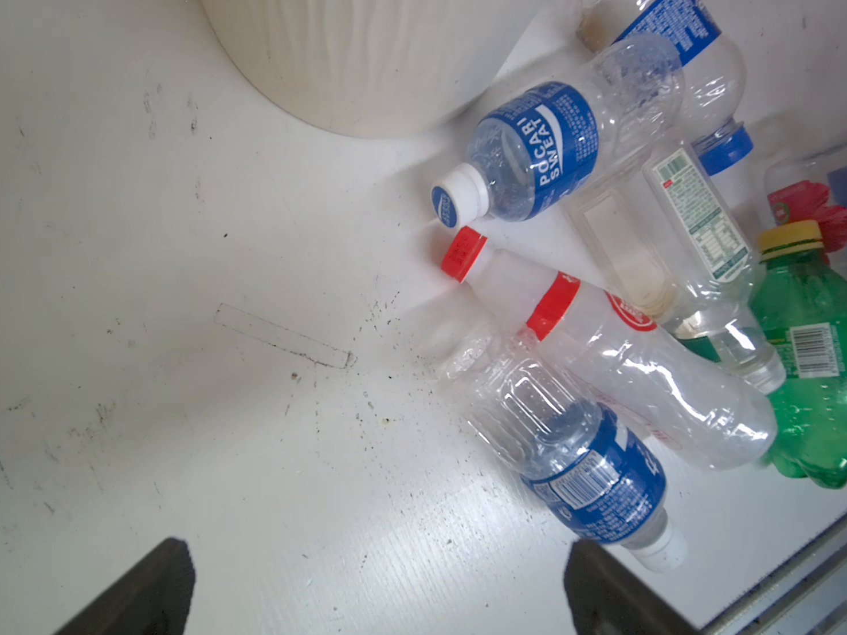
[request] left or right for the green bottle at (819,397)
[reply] Going by the photo, right.
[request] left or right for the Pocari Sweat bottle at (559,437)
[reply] Going by the photo, right.
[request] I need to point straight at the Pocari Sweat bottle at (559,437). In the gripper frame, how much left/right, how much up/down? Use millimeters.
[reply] Shift 91 mm to the right and 40 mm down.
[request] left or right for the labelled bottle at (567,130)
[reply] Going by the photo, right.
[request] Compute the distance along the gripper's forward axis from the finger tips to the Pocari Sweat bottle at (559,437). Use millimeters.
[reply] 90 mm.
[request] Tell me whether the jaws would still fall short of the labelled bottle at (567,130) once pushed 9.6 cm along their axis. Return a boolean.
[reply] True
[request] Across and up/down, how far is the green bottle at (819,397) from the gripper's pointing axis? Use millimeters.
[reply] The in-plane displacement from the gripper axis to the green bottle at (819,397) amounts to 271 mm to the right and 47 mm down.
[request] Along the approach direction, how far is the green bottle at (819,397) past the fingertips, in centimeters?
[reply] 13.4 cm from the fingertips.
